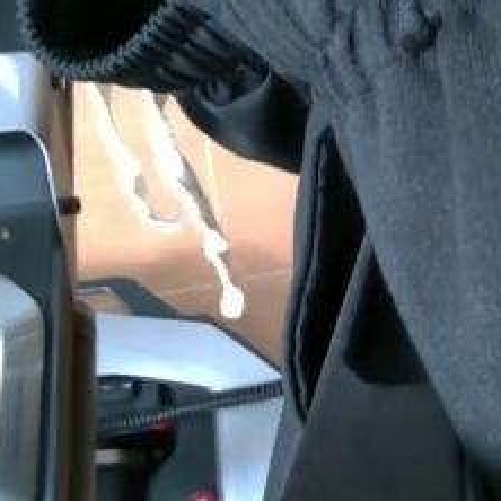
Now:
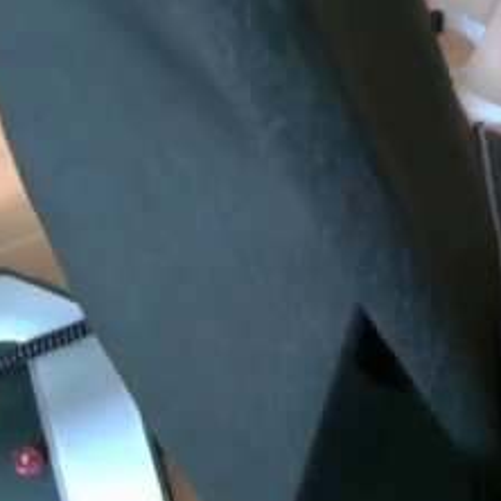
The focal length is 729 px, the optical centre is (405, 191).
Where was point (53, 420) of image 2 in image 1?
[226, 471]
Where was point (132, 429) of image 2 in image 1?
hidden
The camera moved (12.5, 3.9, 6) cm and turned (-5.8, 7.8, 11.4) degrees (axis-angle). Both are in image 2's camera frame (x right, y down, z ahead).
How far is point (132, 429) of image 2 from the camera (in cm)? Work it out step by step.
Same point in image 1: hidden, so can't triangulate
Depth: about 82.5 cm
